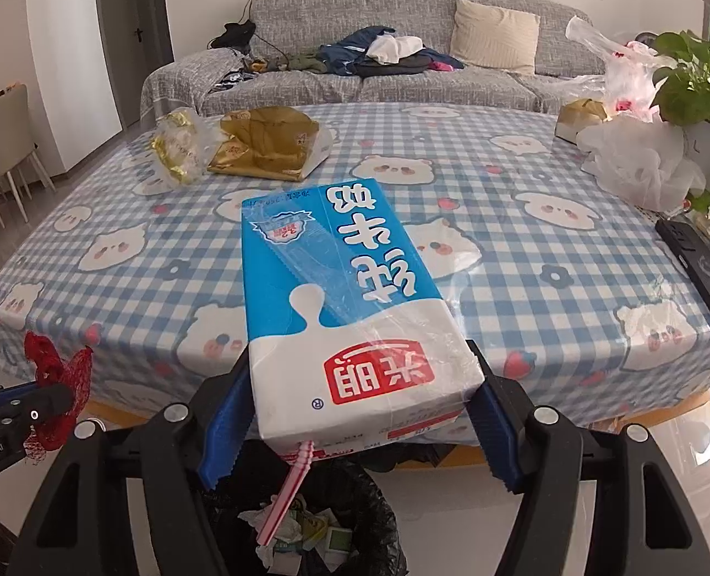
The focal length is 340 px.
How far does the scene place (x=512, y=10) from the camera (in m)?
1.116

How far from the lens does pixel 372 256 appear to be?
11.7 cm

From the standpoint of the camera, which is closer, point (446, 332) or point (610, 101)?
point (446, 332)

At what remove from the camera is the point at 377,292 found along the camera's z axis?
10.8cm

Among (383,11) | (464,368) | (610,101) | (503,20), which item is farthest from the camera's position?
(383,11)

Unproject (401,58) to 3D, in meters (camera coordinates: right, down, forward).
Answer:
(0.184, -0.926, 1.139)

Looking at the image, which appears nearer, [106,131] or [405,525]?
[405,525]

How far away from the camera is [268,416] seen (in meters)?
0.085

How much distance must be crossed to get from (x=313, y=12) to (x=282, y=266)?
71.58 inches

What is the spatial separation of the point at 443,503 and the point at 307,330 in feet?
1.940

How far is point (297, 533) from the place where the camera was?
0.387 meters

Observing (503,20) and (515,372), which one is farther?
(503,20)

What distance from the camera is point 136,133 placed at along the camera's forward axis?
97.59 inches

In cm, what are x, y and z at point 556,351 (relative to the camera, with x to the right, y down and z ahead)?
(14.1, 4.7, 20.6)

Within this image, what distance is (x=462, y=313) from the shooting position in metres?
0.238

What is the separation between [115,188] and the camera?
0.443 meters

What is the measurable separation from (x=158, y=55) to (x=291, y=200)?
158.45 inches

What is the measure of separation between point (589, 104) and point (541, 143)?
0.135 meters

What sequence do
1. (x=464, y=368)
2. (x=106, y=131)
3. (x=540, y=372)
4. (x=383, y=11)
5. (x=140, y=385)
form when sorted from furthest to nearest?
(x=106, y=131) > (x=383, y=11) > (x=140, y=385) > (x=540, y=372) > (x=464, y=368)

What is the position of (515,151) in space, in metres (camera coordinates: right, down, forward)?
(0.242, -0.202, 0.440)

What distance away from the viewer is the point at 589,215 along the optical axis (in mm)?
318

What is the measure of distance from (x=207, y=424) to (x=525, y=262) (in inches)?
10.89

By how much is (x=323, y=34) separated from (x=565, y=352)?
1.744 metres
